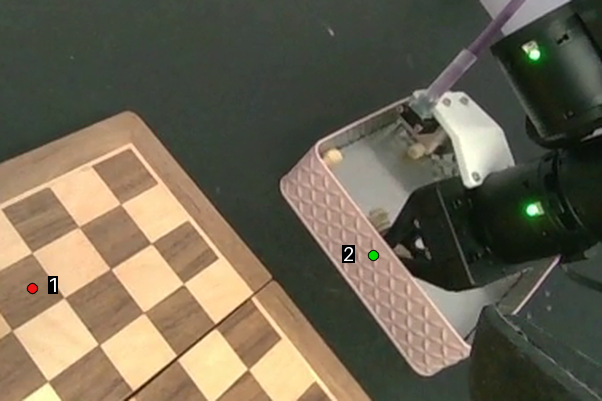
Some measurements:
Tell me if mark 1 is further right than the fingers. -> Nope
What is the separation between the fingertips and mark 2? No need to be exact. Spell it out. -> Three hundred thirty-seven millimetres
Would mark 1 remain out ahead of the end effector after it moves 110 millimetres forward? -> Yep
